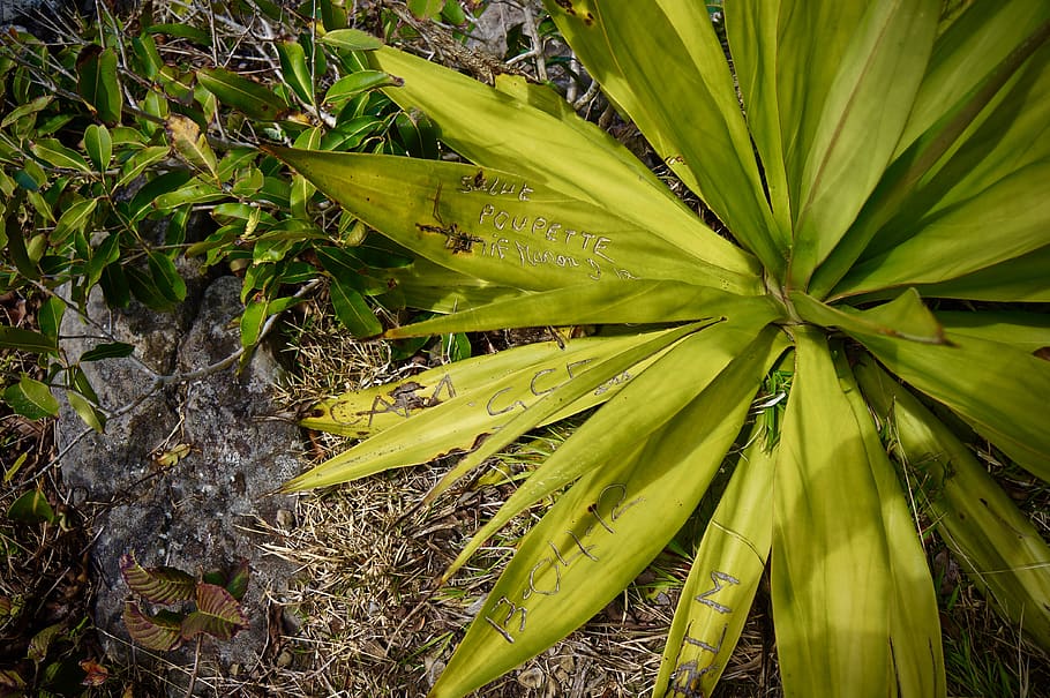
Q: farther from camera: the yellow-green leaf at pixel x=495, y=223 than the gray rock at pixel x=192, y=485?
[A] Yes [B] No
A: [B]
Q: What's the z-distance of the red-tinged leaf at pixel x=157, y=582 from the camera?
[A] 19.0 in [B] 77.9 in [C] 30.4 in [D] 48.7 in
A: [D]
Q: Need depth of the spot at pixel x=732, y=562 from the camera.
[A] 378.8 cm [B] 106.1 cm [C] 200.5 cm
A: [B]
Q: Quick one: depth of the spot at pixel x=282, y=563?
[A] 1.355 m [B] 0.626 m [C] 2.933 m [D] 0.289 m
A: [A]
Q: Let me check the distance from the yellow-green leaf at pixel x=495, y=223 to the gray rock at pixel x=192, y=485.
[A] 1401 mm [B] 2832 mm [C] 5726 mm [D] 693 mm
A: [D]
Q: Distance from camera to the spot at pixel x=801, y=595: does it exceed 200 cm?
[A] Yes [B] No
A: [B]
